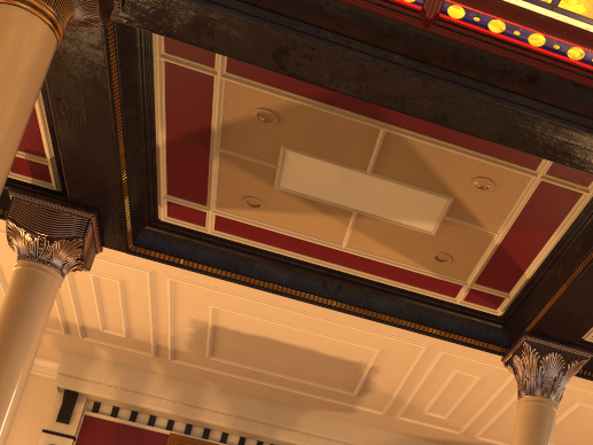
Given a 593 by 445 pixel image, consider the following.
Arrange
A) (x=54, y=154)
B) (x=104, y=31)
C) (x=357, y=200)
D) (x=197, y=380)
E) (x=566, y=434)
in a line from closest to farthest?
(x=104, y=31) → (x=357, y=200) → (x=54, y=154) → (x=566, y=434) → (x=197, y=380)

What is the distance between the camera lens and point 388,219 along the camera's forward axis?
26.6 feet

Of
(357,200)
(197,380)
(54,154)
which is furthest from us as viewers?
(197,380)

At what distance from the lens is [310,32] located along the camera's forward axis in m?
6.11

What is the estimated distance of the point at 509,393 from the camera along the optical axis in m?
10.8

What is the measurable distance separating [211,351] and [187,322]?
71 cm

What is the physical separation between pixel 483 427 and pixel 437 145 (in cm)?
579

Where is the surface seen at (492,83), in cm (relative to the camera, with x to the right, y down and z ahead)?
(114, -82, 610)

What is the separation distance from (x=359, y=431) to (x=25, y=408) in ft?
13.6

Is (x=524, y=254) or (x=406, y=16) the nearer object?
(x=406, y=16)

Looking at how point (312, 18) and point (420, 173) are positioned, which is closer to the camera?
point (312, 18)

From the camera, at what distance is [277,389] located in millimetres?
12390

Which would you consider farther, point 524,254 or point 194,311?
point 194,311

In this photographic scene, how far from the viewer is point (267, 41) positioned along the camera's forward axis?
6224mm

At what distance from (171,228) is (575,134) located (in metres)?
4.05

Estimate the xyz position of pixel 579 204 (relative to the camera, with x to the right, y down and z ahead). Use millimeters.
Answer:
(2022, -162, 7225)

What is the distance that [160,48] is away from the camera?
23.1 feet

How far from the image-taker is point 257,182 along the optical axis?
8162mm

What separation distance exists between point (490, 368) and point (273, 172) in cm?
373

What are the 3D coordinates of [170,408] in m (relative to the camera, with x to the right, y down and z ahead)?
(-1.56, 2.29, 12.66)

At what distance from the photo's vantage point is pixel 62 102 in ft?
24.1

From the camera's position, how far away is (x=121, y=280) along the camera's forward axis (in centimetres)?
1062

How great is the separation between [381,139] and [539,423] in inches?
113
